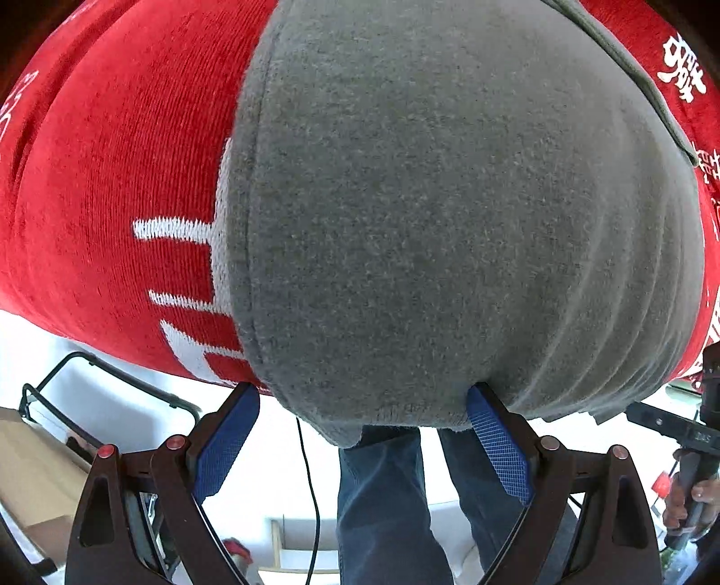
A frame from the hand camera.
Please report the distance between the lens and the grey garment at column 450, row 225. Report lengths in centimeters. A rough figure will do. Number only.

7

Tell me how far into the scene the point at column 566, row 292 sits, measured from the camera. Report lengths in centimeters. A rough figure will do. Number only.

8

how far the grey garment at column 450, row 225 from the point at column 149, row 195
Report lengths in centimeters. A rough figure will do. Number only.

9

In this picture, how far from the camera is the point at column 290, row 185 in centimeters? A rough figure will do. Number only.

6

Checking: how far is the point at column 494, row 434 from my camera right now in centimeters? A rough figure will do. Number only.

8

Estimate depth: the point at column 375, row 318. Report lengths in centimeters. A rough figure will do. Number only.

8

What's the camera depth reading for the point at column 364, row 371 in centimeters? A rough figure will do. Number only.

10

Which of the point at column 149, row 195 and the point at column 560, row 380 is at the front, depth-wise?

point at column 149, row 195

